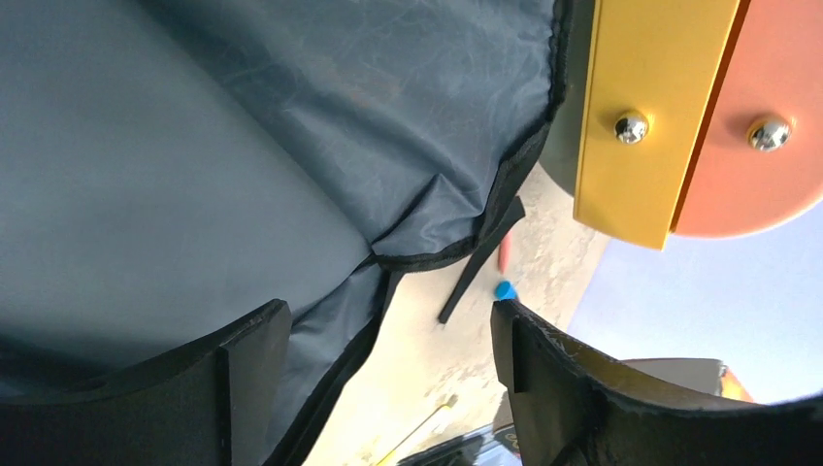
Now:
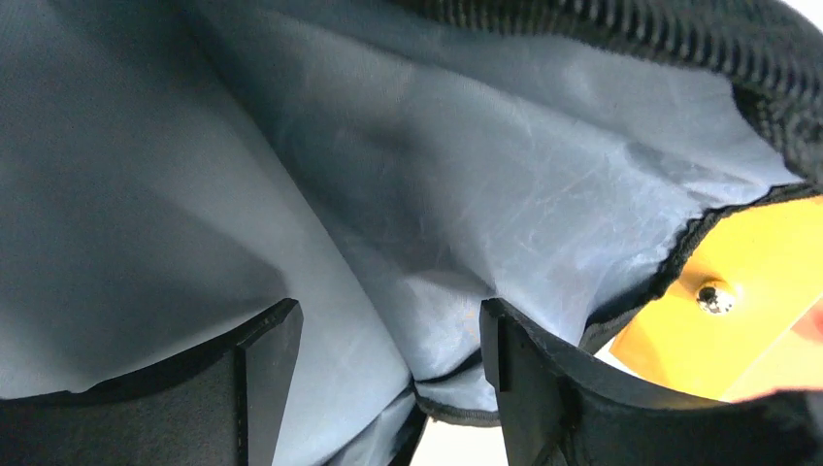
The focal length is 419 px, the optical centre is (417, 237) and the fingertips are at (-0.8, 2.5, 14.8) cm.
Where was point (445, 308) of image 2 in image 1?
[344, 142]
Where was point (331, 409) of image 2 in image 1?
[294, 265]
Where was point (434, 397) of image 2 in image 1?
[386, 252]
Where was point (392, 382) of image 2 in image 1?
[349, 246]
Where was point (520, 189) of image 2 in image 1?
[350, 19]
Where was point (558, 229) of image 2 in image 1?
[404, 55]
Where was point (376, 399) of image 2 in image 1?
[338, 262]
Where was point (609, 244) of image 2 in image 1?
[470, 70]
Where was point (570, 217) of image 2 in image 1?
[410, 42]
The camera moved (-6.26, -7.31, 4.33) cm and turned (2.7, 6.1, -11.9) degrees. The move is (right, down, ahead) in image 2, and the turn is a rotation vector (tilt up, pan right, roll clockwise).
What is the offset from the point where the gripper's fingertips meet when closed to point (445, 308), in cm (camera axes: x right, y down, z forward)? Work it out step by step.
Match in image 1: (344, 142)
Lens distortion: small
With the camera's turn undone = (344, 142) rotated by (-2.7, -6.1, 11.9) degrees = (318, 143)
Parallax in y = 143 - 308 = -165 px
Pixels from centre = 143 - 237 = -94 px
Depth = (focal length · move down - pixels from centre · move ahead) / parallax = (419 · (-7.31) - (-94) · 4.33) / (-165) = (-3062.89 - (-407.02)) / (-165) = -2655.87 / (-165) = 16.1 cm
Right of the camera = (x - centre x) · depth / focal length = (445 - 417) · 16.1 / 419 = 1.1 cm
Down from the camera = (y - centre y) · depth / focal length = (308 - 237) · 16.1 / 419 = 2.7 cm
From the fingertips = (right, down, depth) - fingertips = (1.1, 2.7, 16.1) - (-0.8, 2.5, 14.8) = (1.9, 0.2, 1.3) cm
Between the fingers? maybe
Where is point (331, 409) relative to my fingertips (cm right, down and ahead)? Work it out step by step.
Match in image 1: (294, 265)
Lens distortion: small
With the camera's turn undone = (294, 265) rotated by (-2.7, -6.1, 11.9) degrees = (238, 254)
Parallax in y = 254 - 409 = -155 px
Pixels from centre = 254 - 237 = 17 px
Depth = (focal length · move down - pixels from centre · move ahead) / parallax = (419 · (-7.31) - 17 · 4.33) / (-155) = (-3062.89 - 73.61) / (-155) = -3136.5 / (-155) = 20.2 cm
Right of the camera = (x - centre x) · depth / focal length = (331 - 417) · 20.2 / 419 = -4.1 cm
Down from the camera = (y - centre y) · depth / focal length = (409 - 237) · 20.2 / 419 = 8.3 cm
From the fingertips = (right, down, depth) - fingertips = (-4.1, 8.3, 20.2) - (-0.8, 2.5, 14.8) = (-3.3, 5.8, 5.4) cm
Between the fingers? no
